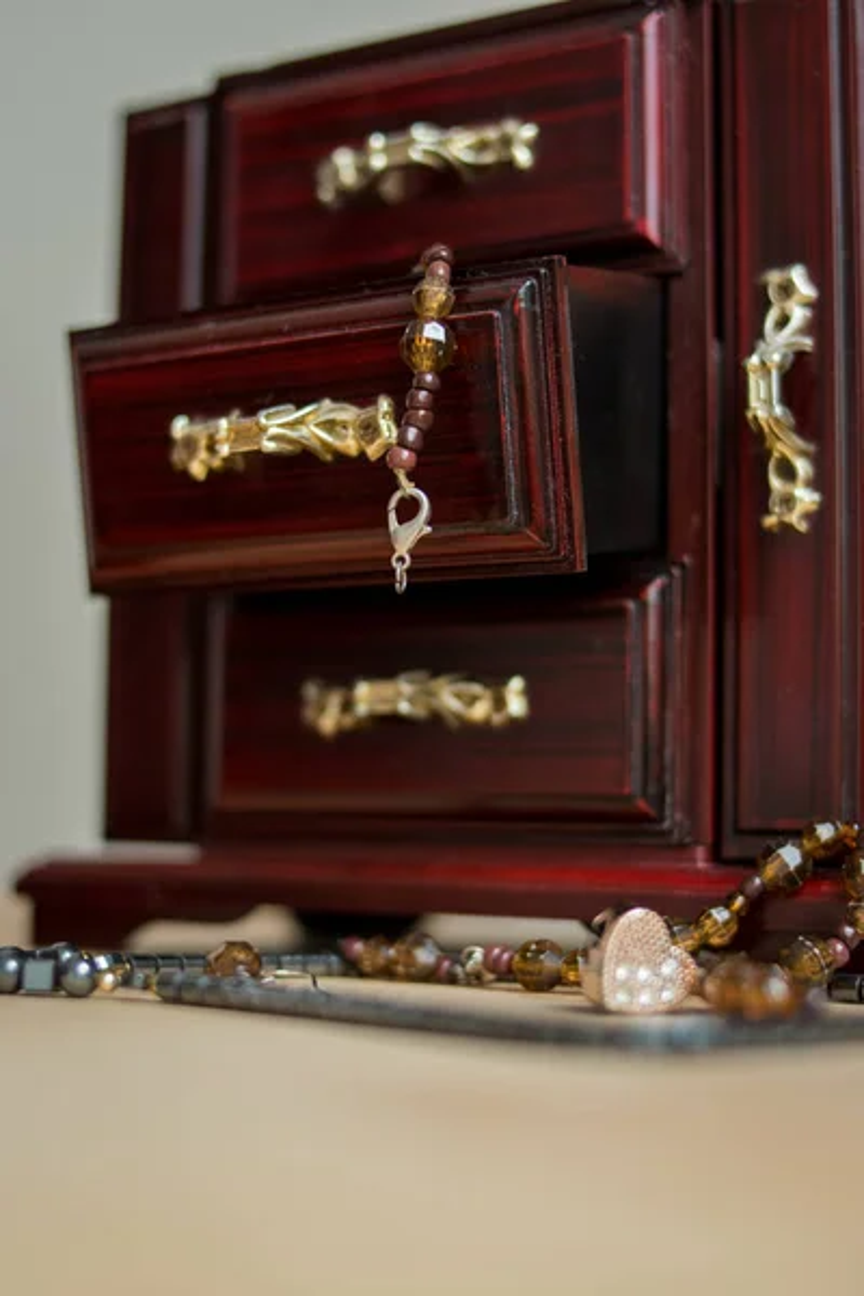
(1) Which object is bigger overall: the middle drawer at (346, 500) or the amber bead at (752, 990)?
Solution: Setting the middle drawer at (346, 500) against the amber bead at (752, 990), the bigger one is the middle drawer.
(2) Need to know how long the silver lobster clasp is before moving on. Give it in cm. A rough figure will do.
Solution: The overall length of the silver lobster clasp works out to 2 centimetres.
(3) Which one's nearer, the amber bead at (752, 990) or the middle drawer at (346, 500)?
Solution: In the comparison between the amber bead at (752, 990) and the middle drawer at (346, 500), the closer to the camera is the amber bead.
(4) Determine the distance from the middle drawer at (346, 500) to the amber bead at (752, 990). Give it in cm. A rough figure will do.
Solution: In the real scene, the middle drawer at (346, 500) and the amber bead at (752, 990) are separated by 13 centimetres, point to point.
(5) need distance the silver lobster clasp at (407, 530) to the pearl heart pendant at (638, 966)
Give it in cm. A rough figure will do.
Solution: The straight-line distance between the silver lobster clasp at (407, 530) and the pearl heart pendant at (638, 966) is 9 centimetres.
